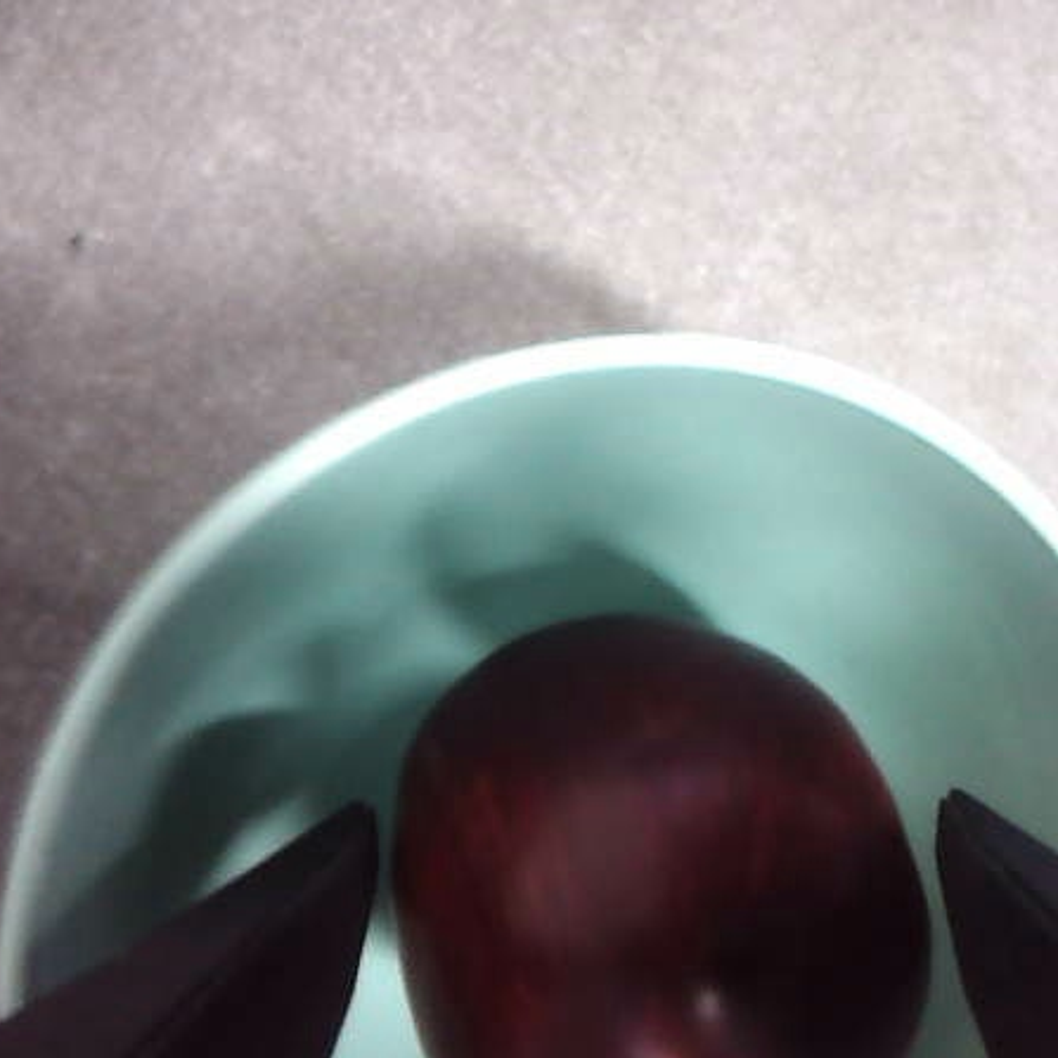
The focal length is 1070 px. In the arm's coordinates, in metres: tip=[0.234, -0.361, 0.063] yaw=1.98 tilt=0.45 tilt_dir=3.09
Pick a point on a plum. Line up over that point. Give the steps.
Plum: pixel (656, 888)
Where the gripper would land: (670, 827)
Error right in the image ≈ -0.008 m
Error up in the image ≈ 0.000 m
Image right, in the arm's axes = (cos(yaw), sin(yaw)) = (cos(1.98), sin(1.98)) = (-0.398, 0.917)
Image up, in the arm's axes = (-sin(yaw), cos(yaw)) = (-0.917, -0.398)
Move = error right × image right + error up × image up = -0.008 × (-0.398, 0.917) + 0.000 × (-0.917, -0.398) = (0.003, -0.007) m
Target = tip + move = (0.234, -0.361) + (0.003, -0.007) = (0.237, -0.368) m
Length of the move = √(0.003² + (-0.007)²) = 0.008 m
Lined up before moving (within 0.02 m)? 0.008 < 0.02, so yes
